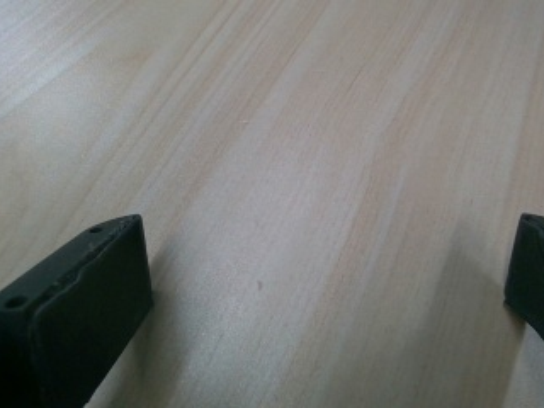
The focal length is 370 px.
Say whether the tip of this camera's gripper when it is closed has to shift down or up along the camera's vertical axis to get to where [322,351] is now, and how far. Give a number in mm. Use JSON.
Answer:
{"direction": "down", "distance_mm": 30}

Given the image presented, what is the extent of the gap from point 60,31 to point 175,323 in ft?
0.402

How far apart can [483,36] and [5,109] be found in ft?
0.572

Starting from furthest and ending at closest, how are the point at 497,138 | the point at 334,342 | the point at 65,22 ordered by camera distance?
the point at 65,22 > the point at 497,138 > the point at 334,342

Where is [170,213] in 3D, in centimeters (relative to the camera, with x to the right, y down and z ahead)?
(-2.9, 0.3, 10.9)

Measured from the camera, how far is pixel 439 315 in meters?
0.093

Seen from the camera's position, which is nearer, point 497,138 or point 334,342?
point 334,342

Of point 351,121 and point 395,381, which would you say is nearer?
point 395,381

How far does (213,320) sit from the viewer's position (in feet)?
0.312

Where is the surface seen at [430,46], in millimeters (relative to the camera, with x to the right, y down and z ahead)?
(60, -59, 135)

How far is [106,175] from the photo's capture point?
115mm

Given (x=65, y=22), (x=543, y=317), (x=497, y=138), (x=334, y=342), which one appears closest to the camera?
(x=543, y=317)

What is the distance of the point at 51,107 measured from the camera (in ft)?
0.419

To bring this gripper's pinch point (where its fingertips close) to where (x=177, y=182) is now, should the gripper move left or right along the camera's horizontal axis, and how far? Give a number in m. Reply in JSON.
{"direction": "left", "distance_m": 0.044}

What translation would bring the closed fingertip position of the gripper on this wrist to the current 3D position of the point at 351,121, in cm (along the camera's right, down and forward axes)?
(1.0, -3.4, 0.9)

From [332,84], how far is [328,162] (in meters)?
0.032

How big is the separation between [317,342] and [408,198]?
5.0cm

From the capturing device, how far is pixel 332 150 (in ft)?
0.382

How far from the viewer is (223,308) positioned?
9.6 centimetres

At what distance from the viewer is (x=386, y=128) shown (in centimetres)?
11.9

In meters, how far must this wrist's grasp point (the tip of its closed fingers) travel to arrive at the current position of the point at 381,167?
0.025

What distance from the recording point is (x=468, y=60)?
13.1 cm

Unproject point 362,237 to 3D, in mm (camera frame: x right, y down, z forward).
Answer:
(26, 9, 103)

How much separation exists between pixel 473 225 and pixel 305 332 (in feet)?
0.188

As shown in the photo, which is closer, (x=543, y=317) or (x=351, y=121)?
(x=543, y=317)

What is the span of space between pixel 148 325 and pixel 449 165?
0.098 m

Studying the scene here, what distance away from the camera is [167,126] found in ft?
0.403
